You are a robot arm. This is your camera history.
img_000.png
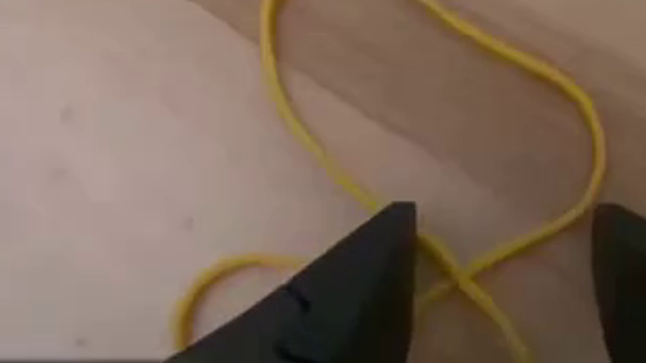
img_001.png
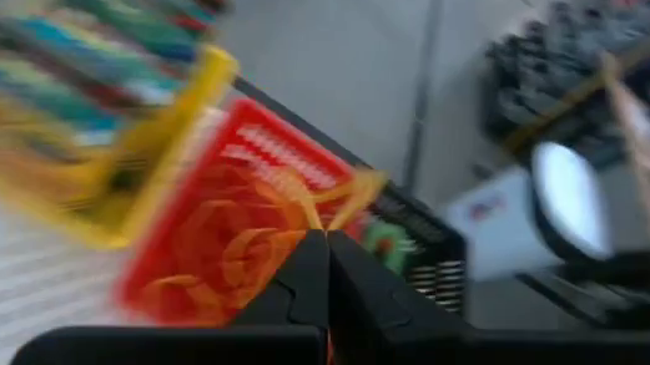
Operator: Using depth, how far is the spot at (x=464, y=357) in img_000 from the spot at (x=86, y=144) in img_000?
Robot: approx. 7.5 centimetres
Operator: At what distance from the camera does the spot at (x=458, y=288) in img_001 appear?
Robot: approx. 32.1 centimetres
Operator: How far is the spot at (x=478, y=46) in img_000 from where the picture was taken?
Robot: approx. 11.5 centimetres
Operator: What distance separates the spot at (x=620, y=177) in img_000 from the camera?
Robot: approx. 10.5 centimetres
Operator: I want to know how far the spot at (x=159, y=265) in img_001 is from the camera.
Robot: approx. 23.4 centimetres
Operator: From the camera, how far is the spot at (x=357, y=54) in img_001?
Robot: approx. 220.4 centimetres
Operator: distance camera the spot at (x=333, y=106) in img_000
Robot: approx. 11.9 centimetres
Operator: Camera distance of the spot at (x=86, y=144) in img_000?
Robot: approx. 12.7 centimetres
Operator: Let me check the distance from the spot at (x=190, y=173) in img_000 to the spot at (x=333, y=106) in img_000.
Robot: approx. 2.7 centimetres
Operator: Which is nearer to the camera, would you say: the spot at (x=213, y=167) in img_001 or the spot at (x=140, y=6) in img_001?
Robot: the spot at (x=140, y=6) in img_001
